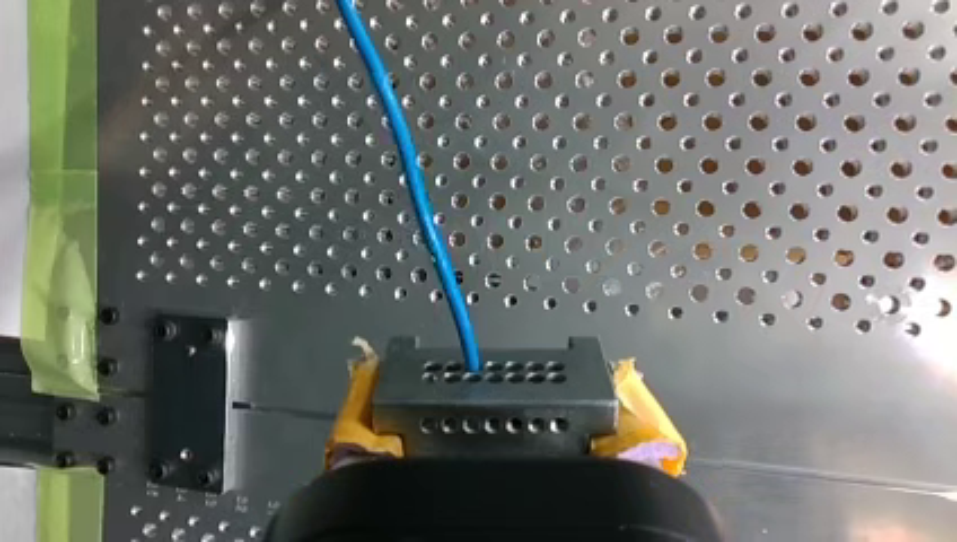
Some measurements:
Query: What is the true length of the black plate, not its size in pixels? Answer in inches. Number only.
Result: 3.8
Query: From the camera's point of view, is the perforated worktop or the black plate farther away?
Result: black plate
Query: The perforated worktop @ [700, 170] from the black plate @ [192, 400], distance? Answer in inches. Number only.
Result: 11.8
